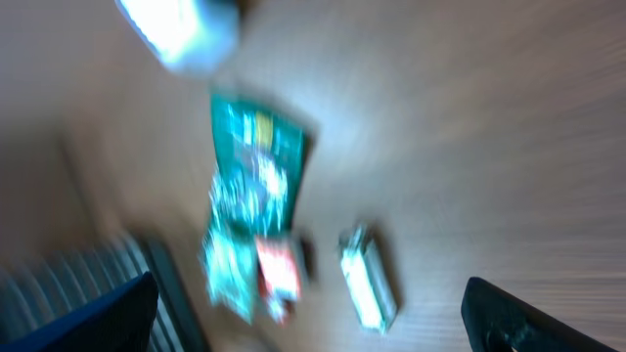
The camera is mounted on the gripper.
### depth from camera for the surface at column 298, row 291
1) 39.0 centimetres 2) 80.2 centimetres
1

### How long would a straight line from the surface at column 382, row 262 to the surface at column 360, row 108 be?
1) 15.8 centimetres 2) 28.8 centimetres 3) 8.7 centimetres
1

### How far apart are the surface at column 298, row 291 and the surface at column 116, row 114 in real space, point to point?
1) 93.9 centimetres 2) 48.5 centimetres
2

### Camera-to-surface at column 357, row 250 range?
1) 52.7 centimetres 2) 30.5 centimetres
2

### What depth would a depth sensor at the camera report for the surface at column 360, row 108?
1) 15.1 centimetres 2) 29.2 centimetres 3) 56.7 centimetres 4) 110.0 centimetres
2

